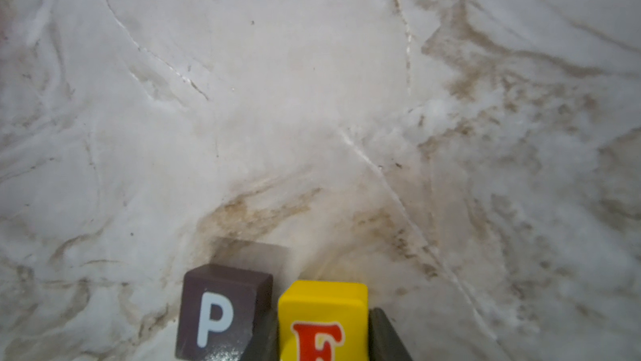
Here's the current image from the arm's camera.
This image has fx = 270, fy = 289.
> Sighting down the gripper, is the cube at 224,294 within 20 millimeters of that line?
no
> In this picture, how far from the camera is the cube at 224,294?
The depth of the cube at 224,294 is 96 millimeters.
